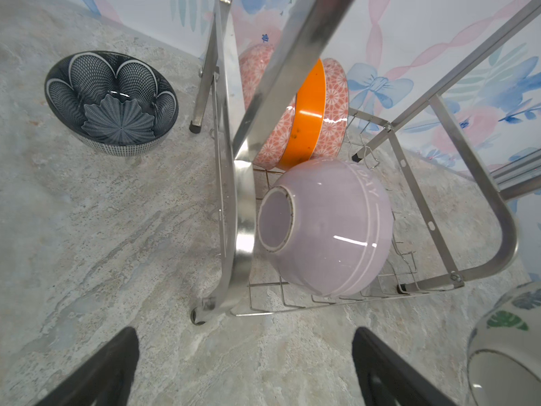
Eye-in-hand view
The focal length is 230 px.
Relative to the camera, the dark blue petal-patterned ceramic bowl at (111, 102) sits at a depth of 24.9 cm.
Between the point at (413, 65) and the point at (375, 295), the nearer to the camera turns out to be the point at (375, 295).
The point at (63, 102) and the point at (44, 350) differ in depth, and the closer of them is the point at (44, 350).
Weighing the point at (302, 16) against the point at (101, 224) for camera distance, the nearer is the point at (302, 16).
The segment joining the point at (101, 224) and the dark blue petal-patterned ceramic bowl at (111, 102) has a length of 13.6 cm.
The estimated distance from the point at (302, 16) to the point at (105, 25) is 40.0 cm.
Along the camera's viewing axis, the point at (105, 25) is 31.9 cm out.
